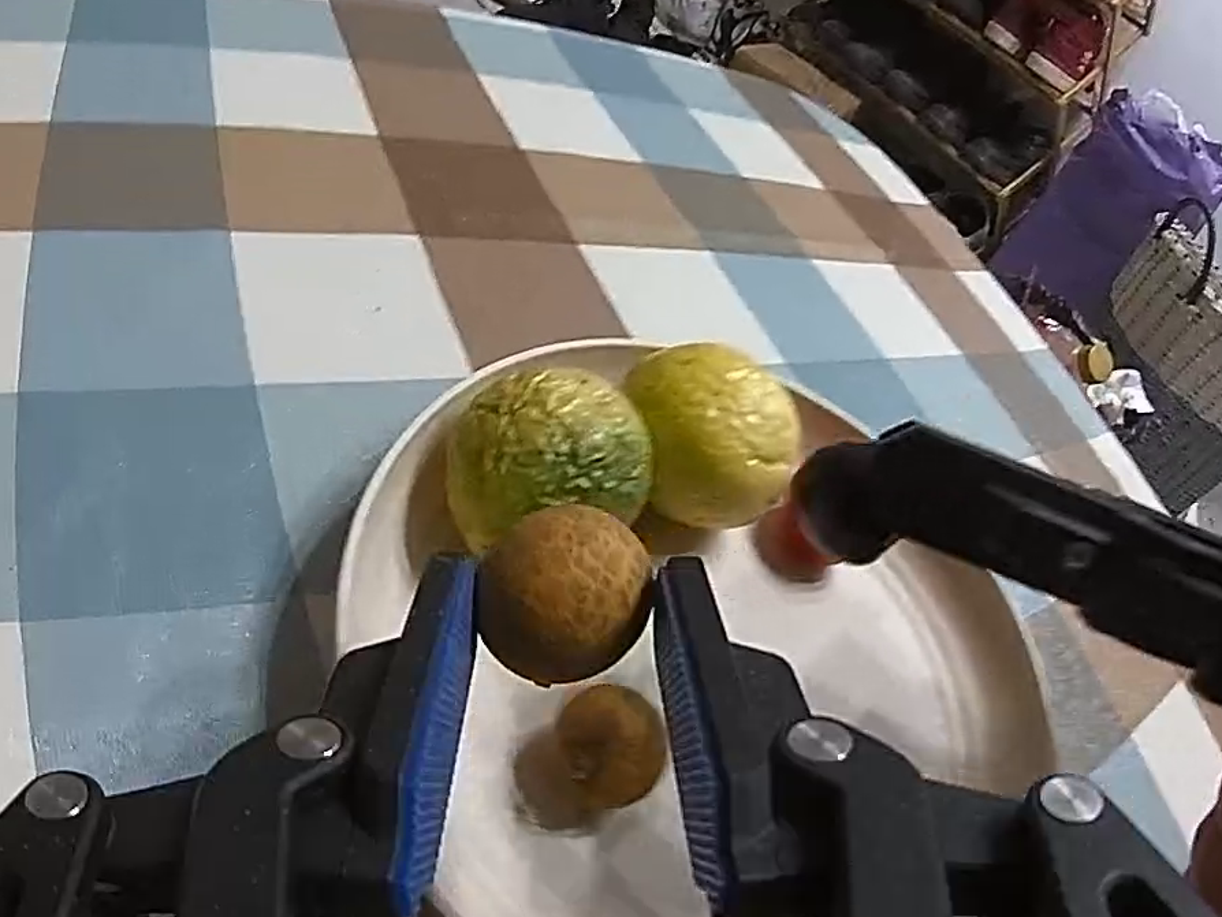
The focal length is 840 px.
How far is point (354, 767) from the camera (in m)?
0.074
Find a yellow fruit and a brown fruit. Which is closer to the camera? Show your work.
Yellow fruit: at (719, 414), depth ≈ 20.7 cm
Brown fruit: at (559, 612), depth ≈ 11.5 cm
Comparison: 11.5 < 20.7
Closer: brown fruit
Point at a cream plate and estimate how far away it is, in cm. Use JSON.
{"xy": [909, 649], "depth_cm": 23.0}
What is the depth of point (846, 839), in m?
0.060
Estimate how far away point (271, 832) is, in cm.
6.1
